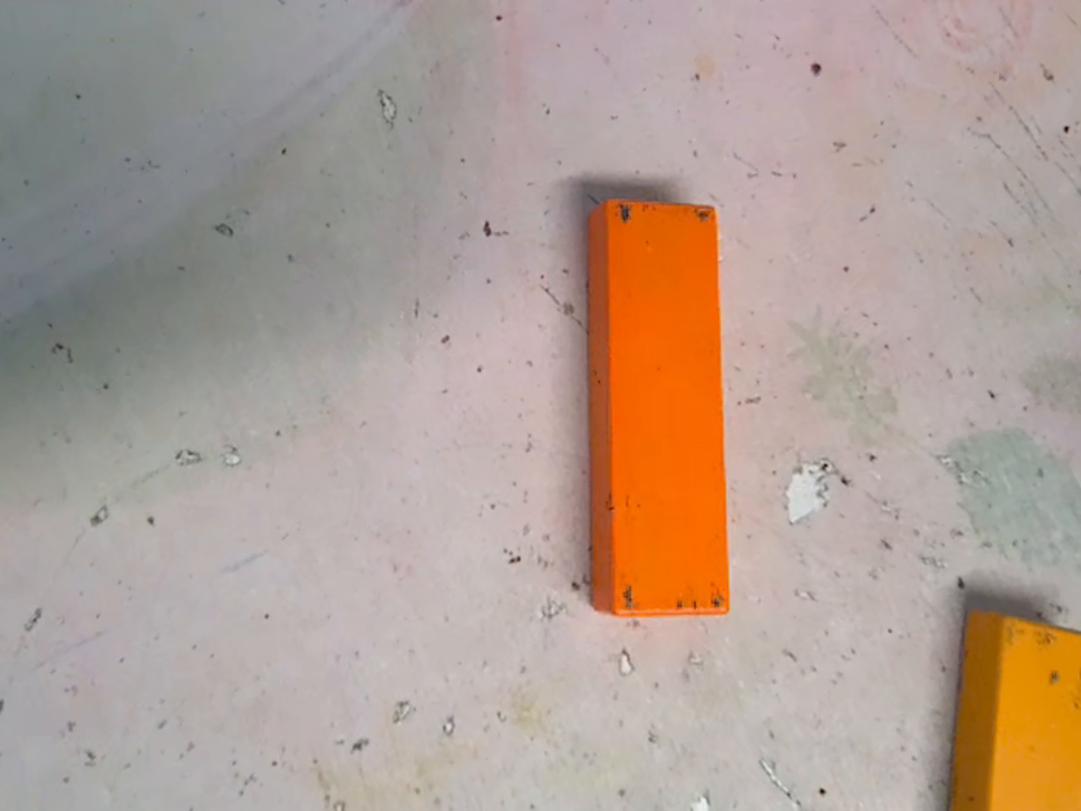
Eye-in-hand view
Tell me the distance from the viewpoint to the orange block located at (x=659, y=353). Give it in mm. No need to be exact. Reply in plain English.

I'd estimate 238 mm.

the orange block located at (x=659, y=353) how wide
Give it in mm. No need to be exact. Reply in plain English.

My estimate is 31 mm.

